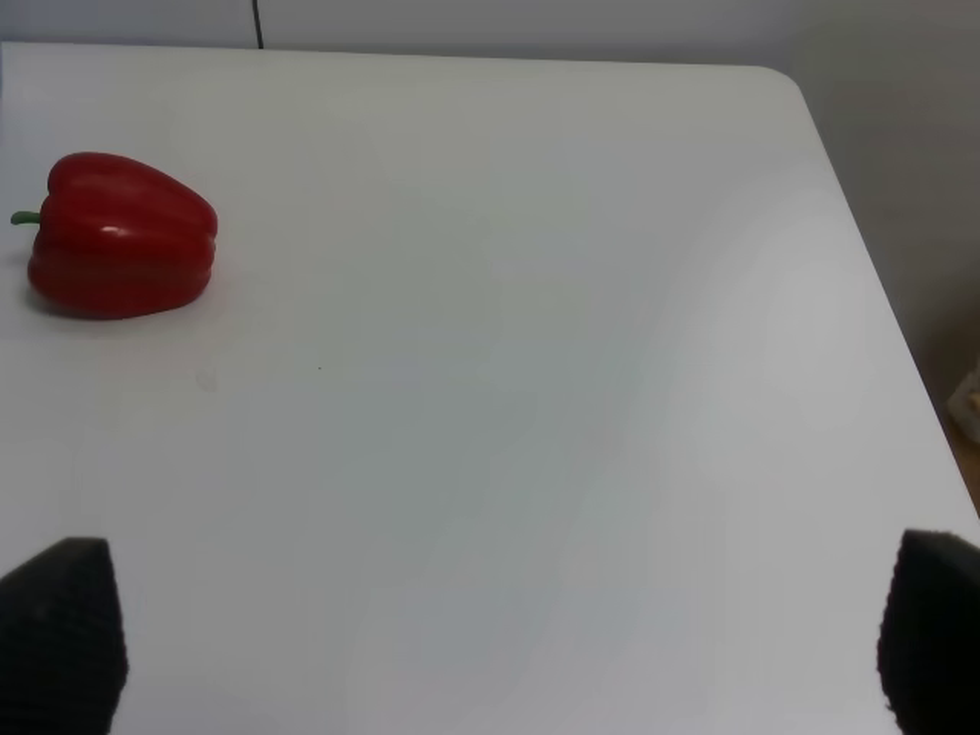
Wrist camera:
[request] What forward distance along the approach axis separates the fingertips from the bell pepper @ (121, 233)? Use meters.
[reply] 0.348 m
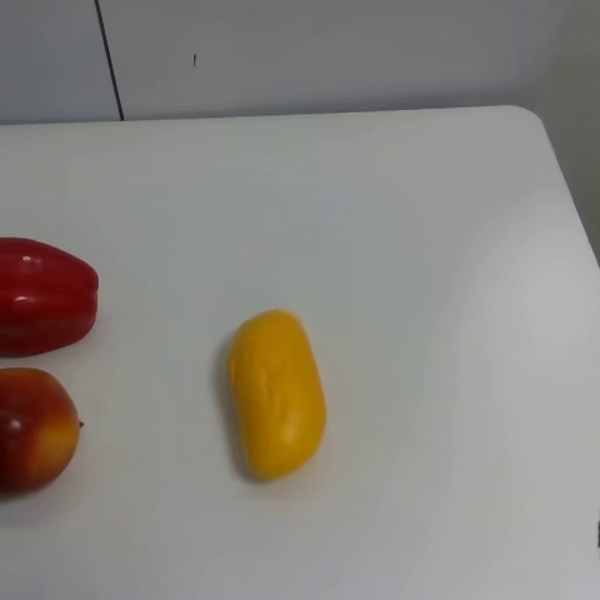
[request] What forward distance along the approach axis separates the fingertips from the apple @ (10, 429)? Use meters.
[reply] 0.276 m
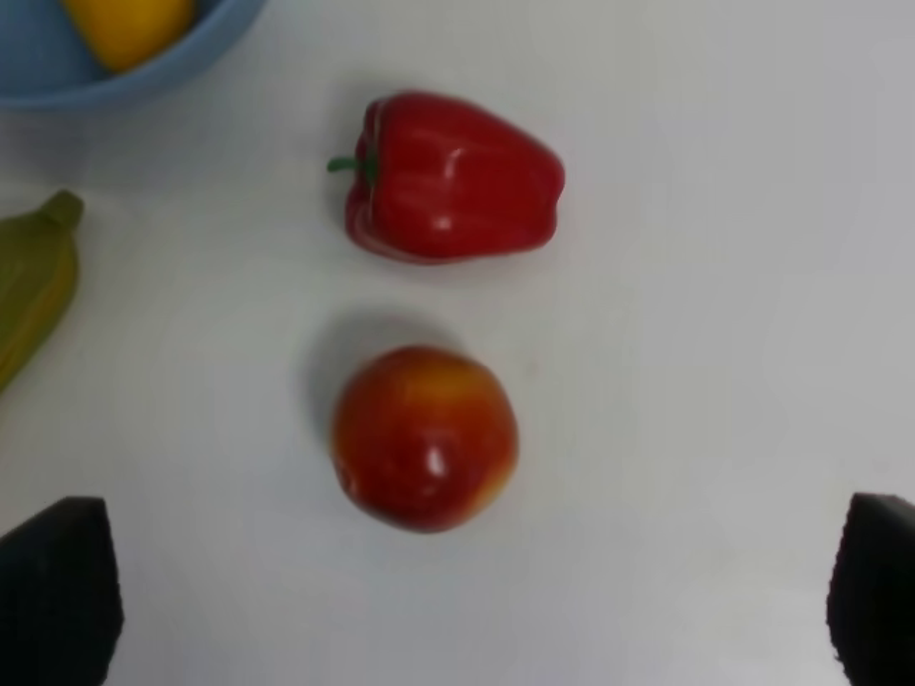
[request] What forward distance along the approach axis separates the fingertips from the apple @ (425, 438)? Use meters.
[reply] 0.184 m
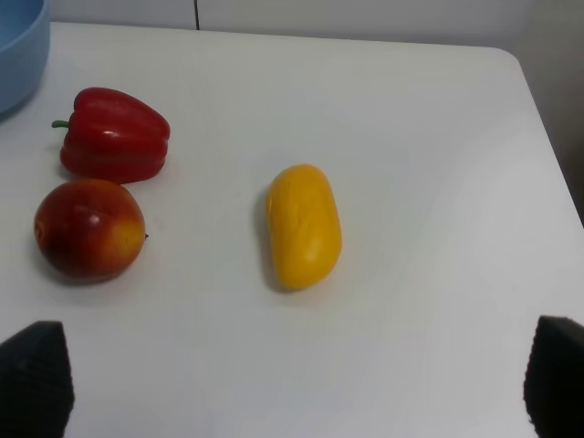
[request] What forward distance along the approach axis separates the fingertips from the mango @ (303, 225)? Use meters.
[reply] 0.297 m
